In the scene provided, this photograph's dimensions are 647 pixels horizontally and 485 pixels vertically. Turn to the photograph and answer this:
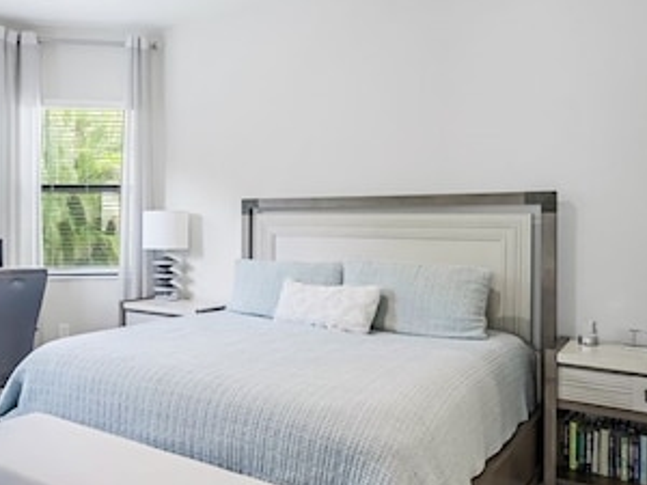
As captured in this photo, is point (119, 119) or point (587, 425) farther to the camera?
point (119, 119)

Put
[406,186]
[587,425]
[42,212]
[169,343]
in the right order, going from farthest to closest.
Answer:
1. [42,212]
2. [406,186]
3. [587,425]
4. [169,343]

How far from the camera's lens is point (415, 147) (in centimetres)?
405

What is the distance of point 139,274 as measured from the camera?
4.93m

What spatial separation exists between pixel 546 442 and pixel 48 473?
2.29 m

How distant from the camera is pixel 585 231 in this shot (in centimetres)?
360

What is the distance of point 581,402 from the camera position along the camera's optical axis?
3.16 meters

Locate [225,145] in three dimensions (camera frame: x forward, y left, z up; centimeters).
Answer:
(477, 74, 73)

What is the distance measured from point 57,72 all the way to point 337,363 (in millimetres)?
3602

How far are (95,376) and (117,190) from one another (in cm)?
289

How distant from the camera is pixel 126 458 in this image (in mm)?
2057

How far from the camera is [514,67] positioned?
3.77m

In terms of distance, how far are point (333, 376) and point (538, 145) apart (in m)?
1.98

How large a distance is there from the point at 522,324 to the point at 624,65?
1.38 meters

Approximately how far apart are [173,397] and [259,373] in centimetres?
33

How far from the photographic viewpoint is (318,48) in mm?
4355

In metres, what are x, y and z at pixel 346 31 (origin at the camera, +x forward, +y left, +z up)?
(4.25, -0.12, 1.36)

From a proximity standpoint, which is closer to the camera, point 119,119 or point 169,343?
point 169,343

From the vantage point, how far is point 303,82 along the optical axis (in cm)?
443

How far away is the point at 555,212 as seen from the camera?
141 inches

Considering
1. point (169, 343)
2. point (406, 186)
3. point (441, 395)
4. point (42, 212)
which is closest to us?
point (441, 395)

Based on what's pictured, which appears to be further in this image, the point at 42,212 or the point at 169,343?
the point at 42,212

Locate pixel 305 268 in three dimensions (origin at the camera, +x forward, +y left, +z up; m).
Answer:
(3.82, 0.13, -0.15)
